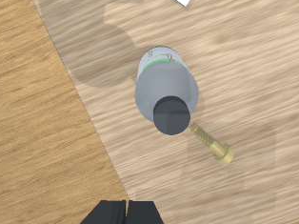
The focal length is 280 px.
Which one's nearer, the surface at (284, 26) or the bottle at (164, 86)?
the bottle at (164, 86)
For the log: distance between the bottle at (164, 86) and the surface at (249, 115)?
24.3 cm
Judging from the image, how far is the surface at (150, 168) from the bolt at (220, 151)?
11.8 cm
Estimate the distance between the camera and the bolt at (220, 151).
43.6 cm
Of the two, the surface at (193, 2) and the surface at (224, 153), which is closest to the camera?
the surface at (193, 2)
